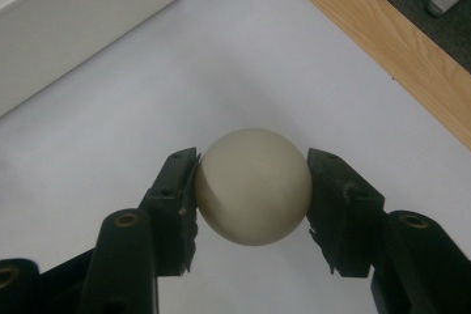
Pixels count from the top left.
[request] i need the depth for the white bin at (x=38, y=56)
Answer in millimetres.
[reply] Depth: 229 millimetres.
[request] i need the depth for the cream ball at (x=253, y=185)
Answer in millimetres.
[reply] Depth: 88 millimetres.
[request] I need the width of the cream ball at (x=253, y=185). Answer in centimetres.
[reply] About 3.8 centimetres across.
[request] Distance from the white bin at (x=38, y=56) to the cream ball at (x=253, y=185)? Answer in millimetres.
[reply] Straight line: 231 millimetres.
